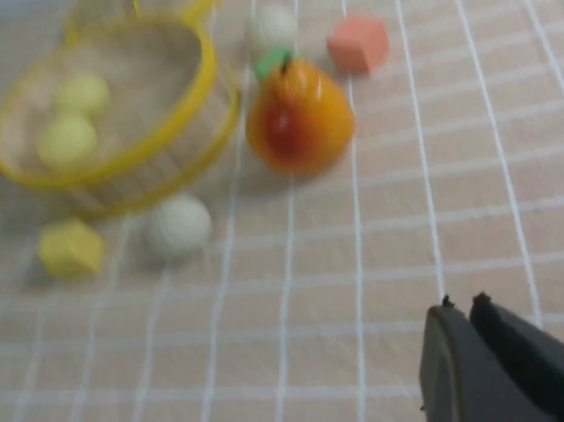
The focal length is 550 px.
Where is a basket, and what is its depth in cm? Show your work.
Position in the image: (167, 125)
Endpoints: (18, 184), (215, 56)
Size in pixels = sqrt((215 - 18)^2 + (184 - 56)^2) = 235 px
Actual size ≈ 20.3 cm
Distance = focal length * actual size / size in pixels = 550 * 20.3 / 235 = 47.5 cm
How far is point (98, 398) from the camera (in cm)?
40.3
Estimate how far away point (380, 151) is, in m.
0.431
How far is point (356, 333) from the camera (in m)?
0.354
